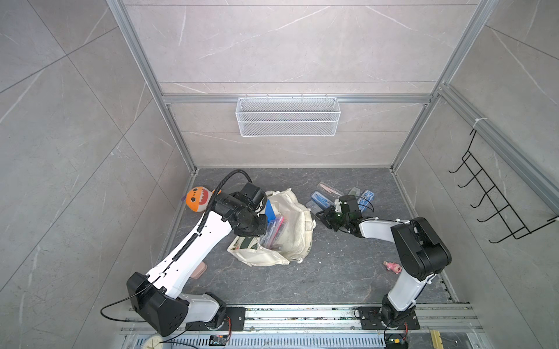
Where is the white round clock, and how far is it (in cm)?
(152, 340), 67.8 cm
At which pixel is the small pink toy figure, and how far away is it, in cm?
(393, 267), 84.2 cm
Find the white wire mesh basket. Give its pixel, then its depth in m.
(286, 119), 1.024 m
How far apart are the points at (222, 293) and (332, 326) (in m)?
0.419
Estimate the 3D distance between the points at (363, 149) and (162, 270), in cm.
108.7
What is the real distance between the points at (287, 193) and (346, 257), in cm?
38.2
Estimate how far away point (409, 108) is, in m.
0.992
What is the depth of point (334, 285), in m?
0.828
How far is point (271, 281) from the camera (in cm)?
83.5
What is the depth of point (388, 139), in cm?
112.8
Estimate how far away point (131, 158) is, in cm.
77.1
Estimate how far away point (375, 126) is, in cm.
106.6
